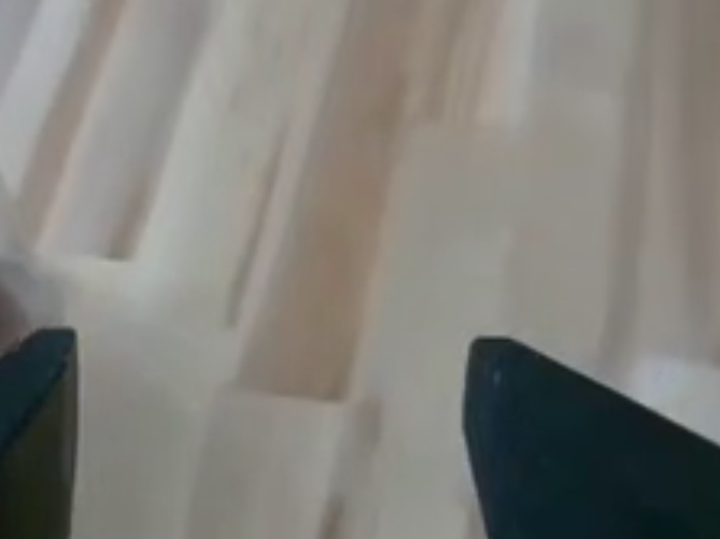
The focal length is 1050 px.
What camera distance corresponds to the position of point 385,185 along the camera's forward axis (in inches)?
15.60

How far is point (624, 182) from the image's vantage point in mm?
384

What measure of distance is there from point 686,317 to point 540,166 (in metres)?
0.074

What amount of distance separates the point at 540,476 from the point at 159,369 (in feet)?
0.964

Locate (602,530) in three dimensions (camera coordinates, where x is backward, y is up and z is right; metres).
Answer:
(-0.082, -0.019, 0.017)

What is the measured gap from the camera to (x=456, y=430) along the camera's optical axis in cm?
34.8

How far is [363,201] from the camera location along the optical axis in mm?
394

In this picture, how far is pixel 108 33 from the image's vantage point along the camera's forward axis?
0.455 m

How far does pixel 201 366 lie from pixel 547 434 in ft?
0.950

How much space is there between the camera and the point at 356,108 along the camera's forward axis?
0.416 metres

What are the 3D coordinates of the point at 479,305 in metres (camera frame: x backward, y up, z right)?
(-0.368, -0.012, 0.038)

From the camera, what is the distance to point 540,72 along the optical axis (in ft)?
1.356

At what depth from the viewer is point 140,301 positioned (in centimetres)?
38.5

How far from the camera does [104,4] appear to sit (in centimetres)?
46.5

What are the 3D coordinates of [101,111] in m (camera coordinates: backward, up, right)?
(-0.433, 0.067, -0.111)

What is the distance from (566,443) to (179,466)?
282mm

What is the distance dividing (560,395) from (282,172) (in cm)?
32.0
